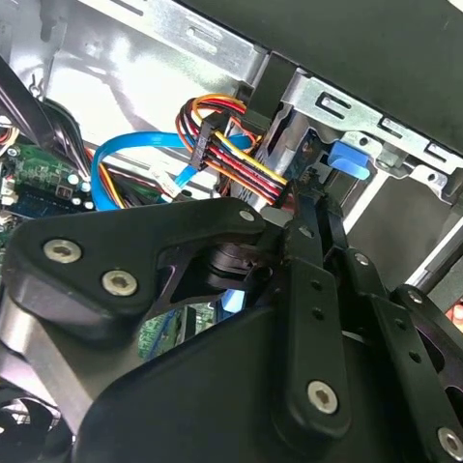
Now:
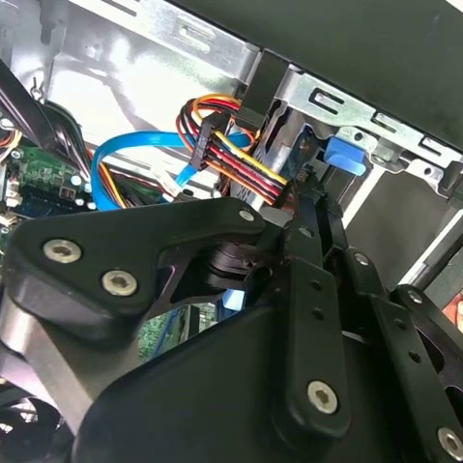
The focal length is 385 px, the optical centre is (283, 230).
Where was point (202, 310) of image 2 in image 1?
[198, 312]
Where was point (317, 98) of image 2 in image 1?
[324, 102]
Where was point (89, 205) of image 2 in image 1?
[86, 204]
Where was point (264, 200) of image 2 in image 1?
[266, 202]
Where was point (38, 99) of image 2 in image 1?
[36, 96]
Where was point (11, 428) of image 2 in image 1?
[2, 430]
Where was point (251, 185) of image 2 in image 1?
[253, 186]
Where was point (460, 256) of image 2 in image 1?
[462, 263]
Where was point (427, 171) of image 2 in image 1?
[431, 177]
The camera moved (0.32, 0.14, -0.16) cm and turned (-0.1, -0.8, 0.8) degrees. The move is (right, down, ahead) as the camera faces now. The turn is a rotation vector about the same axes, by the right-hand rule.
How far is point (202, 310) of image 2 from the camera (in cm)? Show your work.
In image 1: (198, 312)
Lens distortion: small
Corrected for the turn = (198, 312) rotated by (0.1, 0.8, -0.8) degrees = (205, 312)
Disparity in x = 205 - 202 = 3 px, too small to triangulate
Depth ~ 37.8 cm
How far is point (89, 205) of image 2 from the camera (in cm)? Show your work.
In image 1: (86, 204)
Lens distortion: small
Corrected for the turn = (86, 204) rotated by (0.1, 0.8, -0.8) degrees = (92, 206)
Disparity in x = 92 - 89 = 3 px, too small to triangulate
Depth ~ 29.5 cm
